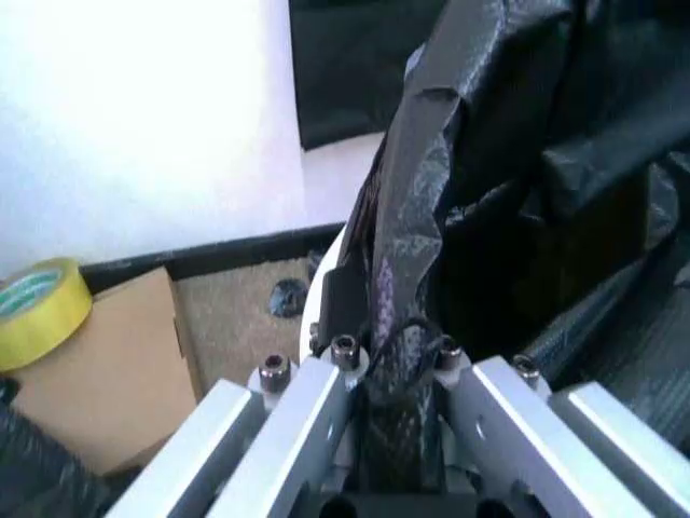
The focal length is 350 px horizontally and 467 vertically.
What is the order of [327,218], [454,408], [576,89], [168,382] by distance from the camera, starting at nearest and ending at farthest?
[454,408] < [576,89] < [168,382] < [327,218]

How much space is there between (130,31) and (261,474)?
1.229ft

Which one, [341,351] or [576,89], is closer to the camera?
[341,351]

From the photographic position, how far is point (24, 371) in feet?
1.35

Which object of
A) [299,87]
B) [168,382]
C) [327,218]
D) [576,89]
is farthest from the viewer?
[327,218]

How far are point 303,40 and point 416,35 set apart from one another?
0.12 m

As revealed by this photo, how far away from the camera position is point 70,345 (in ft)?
1.43

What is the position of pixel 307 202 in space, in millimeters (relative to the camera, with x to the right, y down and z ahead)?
(-54, -68, 524)

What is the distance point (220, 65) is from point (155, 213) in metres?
0.19

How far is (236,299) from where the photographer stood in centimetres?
55.5

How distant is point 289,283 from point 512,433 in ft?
1.70

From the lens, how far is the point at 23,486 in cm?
33.4

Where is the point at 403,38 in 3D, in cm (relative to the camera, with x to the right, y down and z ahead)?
(6.2, -17.4, 35.8)

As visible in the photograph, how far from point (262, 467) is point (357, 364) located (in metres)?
0.04

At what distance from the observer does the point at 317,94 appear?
375 mm

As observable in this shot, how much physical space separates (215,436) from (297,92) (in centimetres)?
34.2

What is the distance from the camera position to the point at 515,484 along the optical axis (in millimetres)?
69

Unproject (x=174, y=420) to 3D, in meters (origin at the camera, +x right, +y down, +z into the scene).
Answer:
(-0.204, 0.141, 0.415)

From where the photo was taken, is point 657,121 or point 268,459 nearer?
point 268,459

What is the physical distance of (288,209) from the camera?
1.725ft

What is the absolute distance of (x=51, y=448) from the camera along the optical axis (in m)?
0.36

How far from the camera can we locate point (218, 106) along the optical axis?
0.39 m

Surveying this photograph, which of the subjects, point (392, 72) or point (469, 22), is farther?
point (392, 72)
